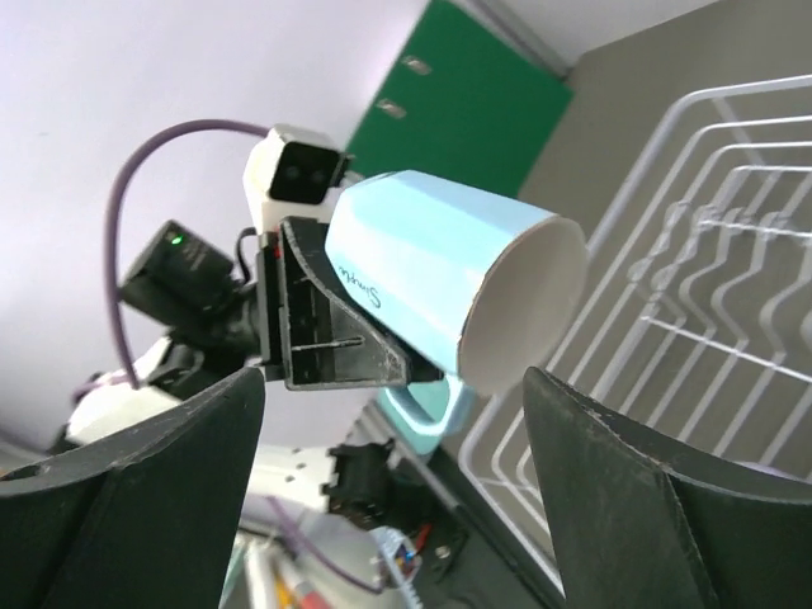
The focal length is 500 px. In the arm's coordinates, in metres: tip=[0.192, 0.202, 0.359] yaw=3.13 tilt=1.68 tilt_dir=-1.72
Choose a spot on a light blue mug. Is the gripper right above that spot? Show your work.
Light blue mug: pixel (470, 272)
Where the gripper would land: right of the image
Offset right in the image ≈ 0.026 m (as if seen from straight overhead; perspective puts the point's pixel left of the landing spot)
Offset up in the image ≈ 0.037 m
Image right, in the arm's axes = (cos(yaw), sin(yaw)) = (cos(3.13), sin(3.13)) = (-1.000, 0.012)
Image up, in the arm's axes = (-sin(yaw), cos(yaw)) = (-0.012, -1.000)
Move = offset right · image right + offset up · image up = 0.026 · (-1.000, 0.012) + 0.037 · (-0.012, -1.000) = (-0.026, -0.037) m
New position = tip + move = (0.192, 0.202) + (-0.026, -0.037) = (0.166, 0.165) m
Length of the move = √((-0.026)² + (-0.037)²) = 0.045 m
Lined up (within 0.02 m)? 0.045 ≥ 0.02, so no
